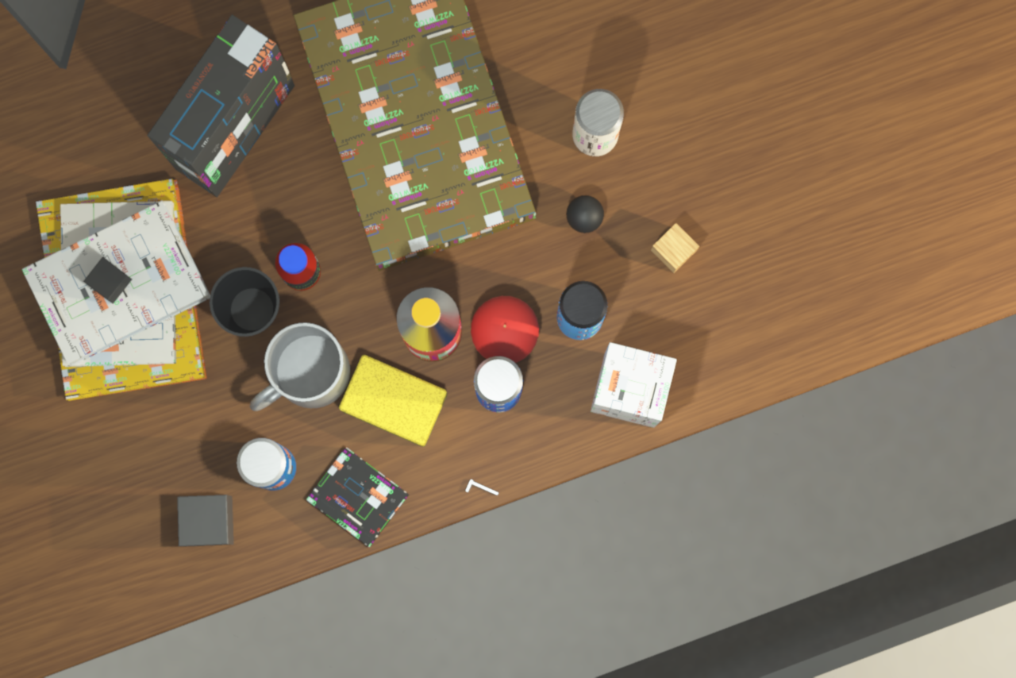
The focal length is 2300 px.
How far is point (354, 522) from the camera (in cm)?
260.9
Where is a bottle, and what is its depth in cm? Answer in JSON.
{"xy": [429, 324], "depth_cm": 244.2}
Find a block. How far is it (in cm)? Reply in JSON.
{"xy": [205, 520], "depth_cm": 257.7}
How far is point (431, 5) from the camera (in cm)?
263.7
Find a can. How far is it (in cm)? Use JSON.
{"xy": [266, 464], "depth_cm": 250.5}
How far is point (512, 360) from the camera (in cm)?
260.1
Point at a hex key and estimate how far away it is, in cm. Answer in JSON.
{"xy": [480, 487], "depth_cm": 263.2}
